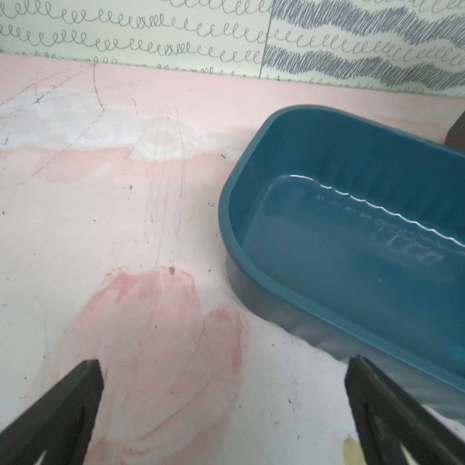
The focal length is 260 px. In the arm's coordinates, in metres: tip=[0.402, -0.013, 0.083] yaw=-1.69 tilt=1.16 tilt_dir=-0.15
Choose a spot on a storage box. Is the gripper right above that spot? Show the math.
Storage box: at (227, 217)
Spot straight below the gripper: (215, 402)
Gap right in the image ≈ 0.002 m
Gap up in the image ≈ 0.068 m
Image right, in the arm's axes = (cos(yaw), sin(yaw)) = (cos(-1.69), sin(-1.69)) = (-0.119, -0.993)
Image up, in the arm's axes = (-sin(yaw), cos(yaw)) = (0.993, -0.119)
Move = gap right × image right + gap up × image up = 0.002 × (-0.119, -0.993) + 0.068 × (0.993, -0.119) = (0.067, -0.010) m
Goal = tip + move = (0.402, -0.013) + (0.067, -0.010) = (0.469, -0.023) m
Distance to move = √(0.067² + (-0.010)²) = 0.068 m
Lined up (within 0.02 m)? 0.068 ≥ 0.02, so no
